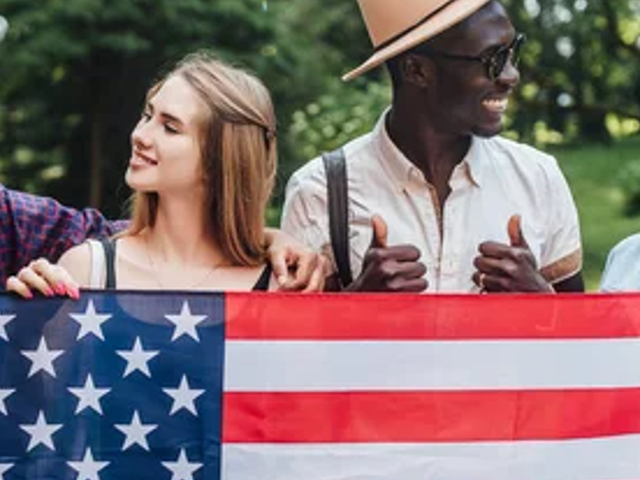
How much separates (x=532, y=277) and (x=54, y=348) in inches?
48.8

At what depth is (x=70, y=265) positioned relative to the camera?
3.62 m

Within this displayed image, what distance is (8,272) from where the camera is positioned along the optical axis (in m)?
3.86

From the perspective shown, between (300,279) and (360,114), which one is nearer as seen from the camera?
(300,279)

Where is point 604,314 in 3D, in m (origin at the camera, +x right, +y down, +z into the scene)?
(0.71, 0.19, 3.41)

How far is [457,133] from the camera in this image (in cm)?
383

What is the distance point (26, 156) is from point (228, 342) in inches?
611

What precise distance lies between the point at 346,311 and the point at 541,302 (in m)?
0.49

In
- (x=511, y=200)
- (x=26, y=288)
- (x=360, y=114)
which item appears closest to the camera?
(x=26, y=288)

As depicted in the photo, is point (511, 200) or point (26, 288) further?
point (511, 200)

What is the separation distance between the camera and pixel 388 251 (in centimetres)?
352

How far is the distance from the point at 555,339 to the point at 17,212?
1568 millimetres

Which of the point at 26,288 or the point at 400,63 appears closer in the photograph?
the point at 26,288

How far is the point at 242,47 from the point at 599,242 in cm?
618

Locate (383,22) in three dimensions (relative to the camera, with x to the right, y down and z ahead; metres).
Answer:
(0.19, -0.64, 3.96)

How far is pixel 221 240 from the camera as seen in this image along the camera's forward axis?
3653mm

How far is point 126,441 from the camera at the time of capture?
131 inches

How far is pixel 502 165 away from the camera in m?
3.93

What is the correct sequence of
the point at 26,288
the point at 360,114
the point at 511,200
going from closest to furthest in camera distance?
1. the point at 26,288
2. the point at 511,200
3. the point at 360,114

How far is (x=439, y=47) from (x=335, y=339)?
960 mm

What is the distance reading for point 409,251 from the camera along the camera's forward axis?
3.55 metres

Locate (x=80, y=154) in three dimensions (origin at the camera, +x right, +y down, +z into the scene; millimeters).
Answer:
(-3297, -1179, 18346)

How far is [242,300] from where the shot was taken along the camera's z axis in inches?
132
